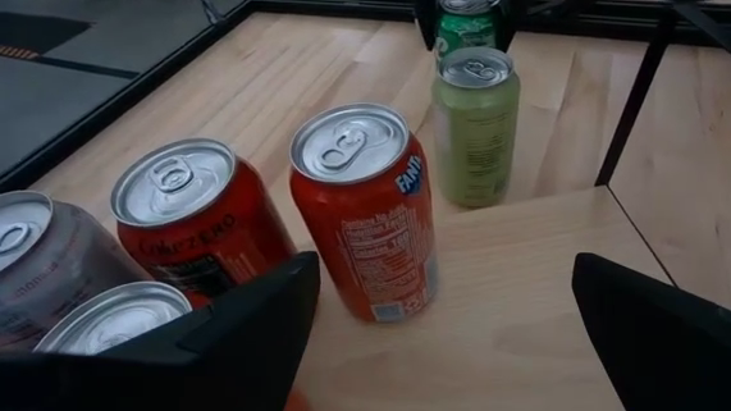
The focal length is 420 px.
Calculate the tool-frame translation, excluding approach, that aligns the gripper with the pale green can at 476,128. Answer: About 35 mm right and 2 mm up.
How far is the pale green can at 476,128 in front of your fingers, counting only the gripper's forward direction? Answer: 203 mm more.
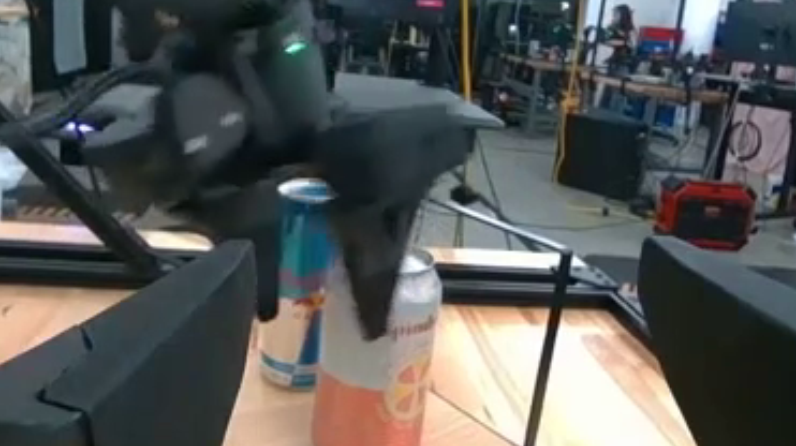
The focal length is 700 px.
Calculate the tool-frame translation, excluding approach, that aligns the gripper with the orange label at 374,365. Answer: About 19 mm left and 194 mm down.
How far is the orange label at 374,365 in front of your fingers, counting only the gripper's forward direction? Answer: 221 mm more.
